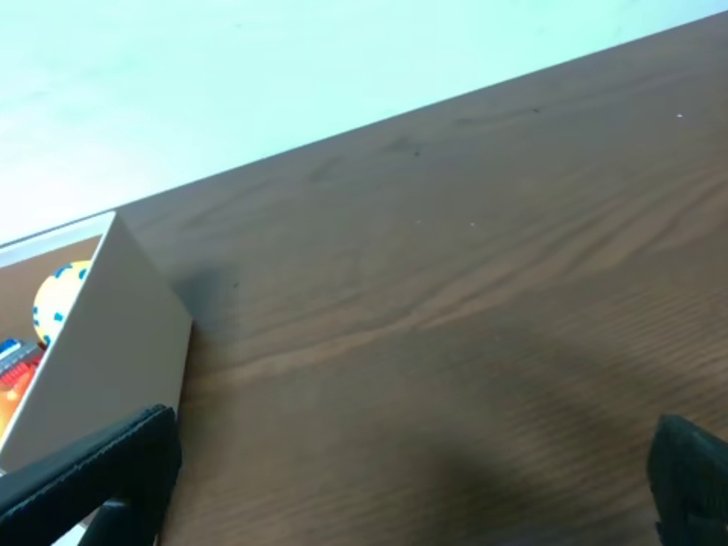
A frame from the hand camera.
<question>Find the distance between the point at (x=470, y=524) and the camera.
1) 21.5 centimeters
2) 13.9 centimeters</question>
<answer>1</answer>
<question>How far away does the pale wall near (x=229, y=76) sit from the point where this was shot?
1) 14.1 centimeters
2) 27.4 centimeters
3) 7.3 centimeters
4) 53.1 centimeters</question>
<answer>4</answer>
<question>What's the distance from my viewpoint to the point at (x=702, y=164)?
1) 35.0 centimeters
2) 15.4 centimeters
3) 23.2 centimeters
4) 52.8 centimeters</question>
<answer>1</answer>
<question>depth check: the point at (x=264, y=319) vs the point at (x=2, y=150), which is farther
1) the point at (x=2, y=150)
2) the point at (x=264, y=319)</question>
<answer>1</answer>
